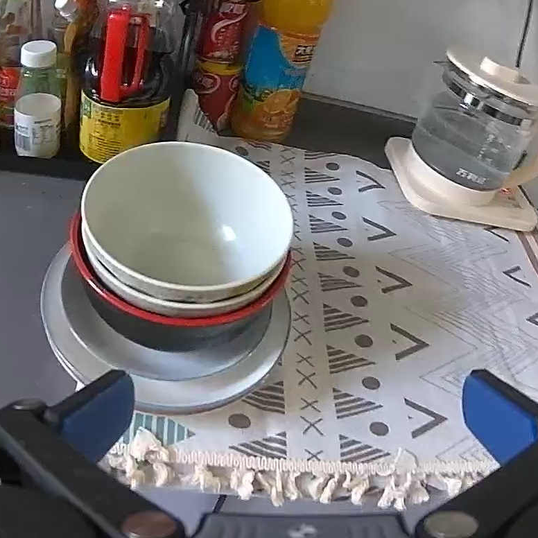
Would the part of the patterned cloth seen at (404, 301) be in the half of this photo touching the neighbouring image if the neighbour went on the right?
yes
Taking min over x of the image's centre point and the bowl seen at (185, 222), which would be picked, the object or the centre?
the object
From the point of view of a person staring straight into this camera, is the bowl seen at (185, 222) toward their right or left?
right
